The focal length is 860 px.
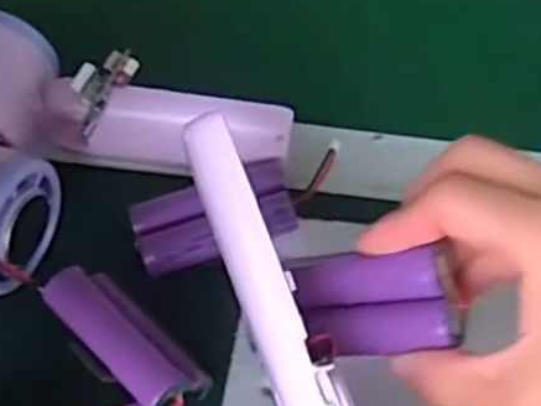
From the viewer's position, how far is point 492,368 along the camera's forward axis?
257 millimetres

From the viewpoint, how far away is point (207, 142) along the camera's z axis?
0.881 feet

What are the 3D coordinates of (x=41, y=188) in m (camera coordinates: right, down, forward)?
(-0.091, -0.006, 0.362)

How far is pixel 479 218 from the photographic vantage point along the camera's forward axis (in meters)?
0.253

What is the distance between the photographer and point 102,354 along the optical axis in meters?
0.330

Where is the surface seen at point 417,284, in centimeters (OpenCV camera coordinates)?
(4.8, 2.6, 27.7)

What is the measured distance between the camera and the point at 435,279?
0.274 metres

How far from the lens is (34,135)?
38.7 centimetres

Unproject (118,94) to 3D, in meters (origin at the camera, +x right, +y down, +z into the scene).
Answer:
(-0.064, -0.047, 0.379)

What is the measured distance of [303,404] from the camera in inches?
10.27

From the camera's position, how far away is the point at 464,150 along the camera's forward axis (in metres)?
0.276

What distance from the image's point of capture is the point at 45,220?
0.375 metres
